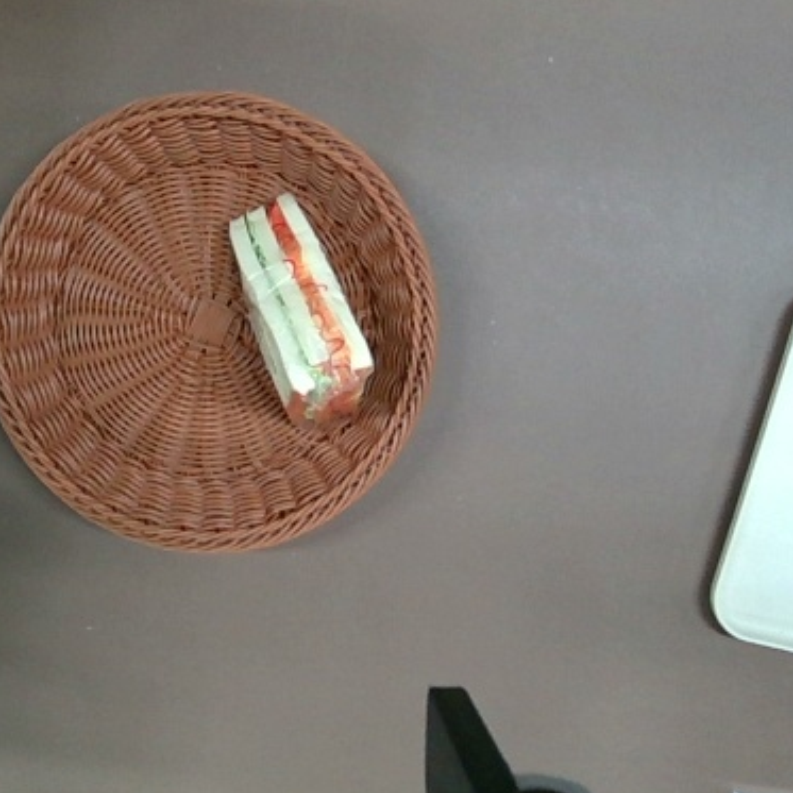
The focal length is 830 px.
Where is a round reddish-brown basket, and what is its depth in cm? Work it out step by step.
Position in the image: (132, 392)
Edge pixels: (207, 94), (207, 549)
Apparent size = 549 − 94 = 455 px
Physical size ≈ 28.8 cm
Distance = focal length × physical size ÷ apparent size = 830 × 28.8 ÷ 455 = 52.5 cm
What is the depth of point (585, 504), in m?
0.59
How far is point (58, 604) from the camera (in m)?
0.60
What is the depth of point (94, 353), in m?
0.56
